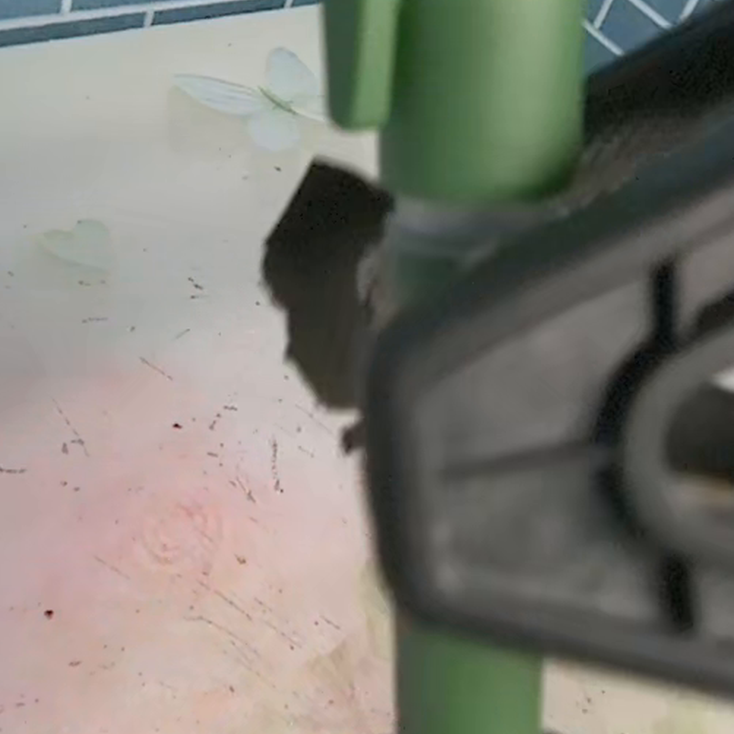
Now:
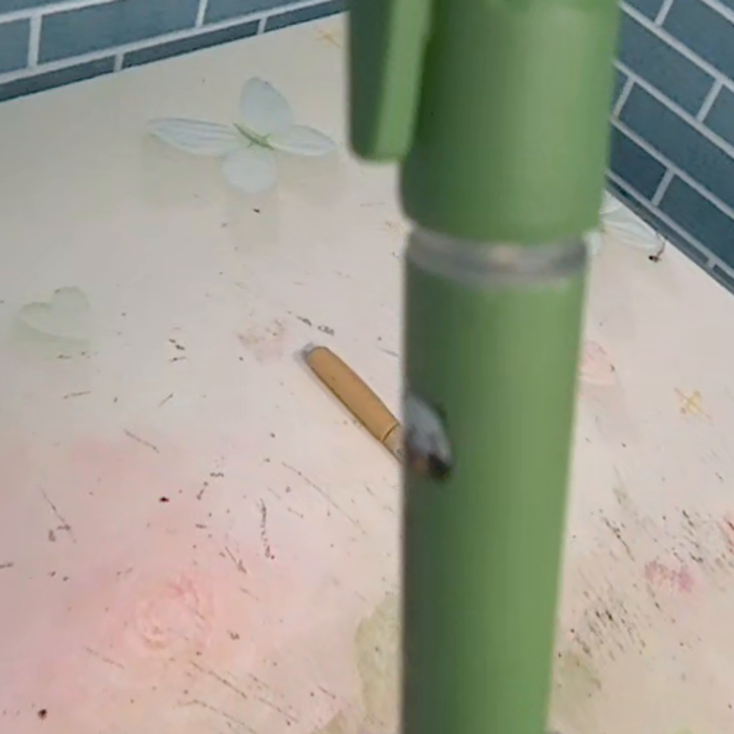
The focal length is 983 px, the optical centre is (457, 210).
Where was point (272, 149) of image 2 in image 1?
[295, 114]
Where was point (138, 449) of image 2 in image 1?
[153, 376]
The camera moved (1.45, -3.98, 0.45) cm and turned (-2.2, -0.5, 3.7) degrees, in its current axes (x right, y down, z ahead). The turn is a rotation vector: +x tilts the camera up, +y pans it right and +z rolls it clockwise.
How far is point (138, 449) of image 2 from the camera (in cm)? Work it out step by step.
Same point in image 1: (153, 376)
Lens distortion: small, but non-square pixels can throw off triangulation
Depth by eye ≈ 45.0 cm
